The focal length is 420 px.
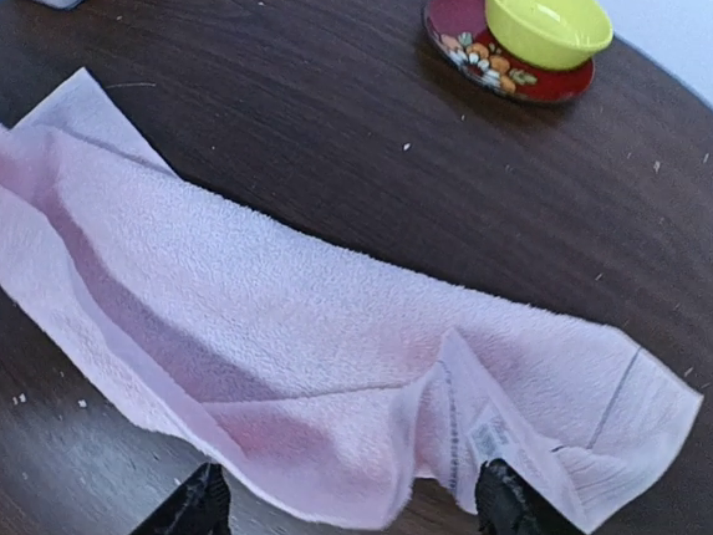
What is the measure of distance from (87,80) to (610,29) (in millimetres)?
436

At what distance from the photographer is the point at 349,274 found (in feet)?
0.78

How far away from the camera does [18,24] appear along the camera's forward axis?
314mm

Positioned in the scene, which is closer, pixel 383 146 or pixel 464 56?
pixel 383 146

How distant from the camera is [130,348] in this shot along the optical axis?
212 mm

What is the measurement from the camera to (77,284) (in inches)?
8.60

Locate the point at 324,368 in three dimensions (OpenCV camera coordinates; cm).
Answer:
(-1.7, 5.5, 22.4)

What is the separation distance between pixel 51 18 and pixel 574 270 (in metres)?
0.55

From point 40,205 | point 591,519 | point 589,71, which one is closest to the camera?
point 591,519

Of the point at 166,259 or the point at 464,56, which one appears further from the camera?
the point at 464,56

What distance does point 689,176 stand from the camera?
0.29 metres

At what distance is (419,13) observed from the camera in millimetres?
327

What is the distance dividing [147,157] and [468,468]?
275 mm

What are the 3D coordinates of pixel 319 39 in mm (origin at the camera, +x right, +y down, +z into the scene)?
(-30, -185, 307)

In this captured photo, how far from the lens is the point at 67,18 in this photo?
0.31 m

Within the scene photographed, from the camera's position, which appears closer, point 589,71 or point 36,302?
point 36,302

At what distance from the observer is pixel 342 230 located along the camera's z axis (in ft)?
0.83

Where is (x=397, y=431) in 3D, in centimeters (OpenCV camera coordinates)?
(2.0, 7.9, 19.5)

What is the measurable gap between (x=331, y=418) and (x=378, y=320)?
5.9cm

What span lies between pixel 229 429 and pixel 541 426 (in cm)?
17.6

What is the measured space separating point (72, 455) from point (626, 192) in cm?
42.7

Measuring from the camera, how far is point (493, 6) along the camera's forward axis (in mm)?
266

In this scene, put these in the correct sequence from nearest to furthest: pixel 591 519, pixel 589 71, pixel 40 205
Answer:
1. pixel 591 519
2. pixel 40 205
3. pixel 589 71
